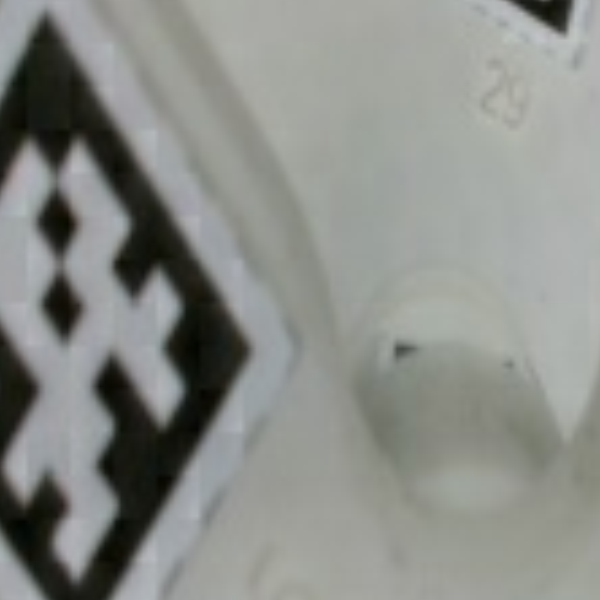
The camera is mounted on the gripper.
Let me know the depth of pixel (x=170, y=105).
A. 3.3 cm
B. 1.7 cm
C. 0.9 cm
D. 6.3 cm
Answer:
D
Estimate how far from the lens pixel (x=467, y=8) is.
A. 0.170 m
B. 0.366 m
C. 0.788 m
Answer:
A
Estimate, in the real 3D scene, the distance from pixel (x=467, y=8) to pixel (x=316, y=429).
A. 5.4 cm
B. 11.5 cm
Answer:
B
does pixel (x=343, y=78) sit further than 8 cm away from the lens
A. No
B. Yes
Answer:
B
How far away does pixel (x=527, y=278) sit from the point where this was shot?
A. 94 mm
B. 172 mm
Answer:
B
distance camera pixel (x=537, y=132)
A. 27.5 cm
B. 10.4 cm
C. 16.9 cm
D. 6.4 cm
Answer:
C
